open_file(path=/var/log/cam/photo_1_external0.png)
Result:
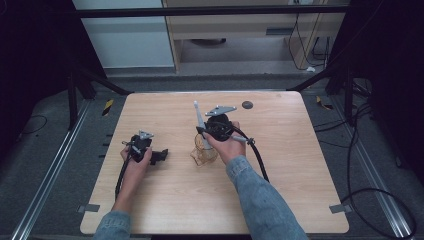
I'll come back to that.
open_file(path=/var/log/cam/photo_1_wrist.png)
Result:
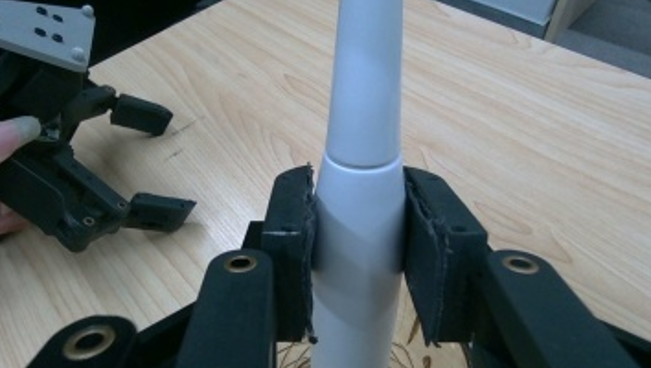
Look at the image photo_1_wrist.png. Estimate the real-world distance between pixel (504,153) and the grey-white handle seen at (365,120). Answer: 8.9 in
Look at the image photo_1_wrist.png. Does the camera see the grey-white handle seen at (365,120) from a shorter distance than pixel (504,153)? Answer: yes
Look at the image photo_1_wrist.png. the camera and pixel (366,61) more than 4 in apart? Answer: no
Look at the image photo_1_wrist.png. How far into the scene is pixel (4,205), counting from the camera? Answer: 8.5 in
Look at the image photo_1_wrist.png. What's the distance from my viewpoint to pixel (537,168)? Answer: 10.4 in
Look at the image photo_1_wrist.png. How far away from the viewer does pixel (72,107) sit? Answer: 9.5 in
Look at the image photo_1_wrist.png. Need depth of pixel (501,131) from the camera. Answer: 11.3 in
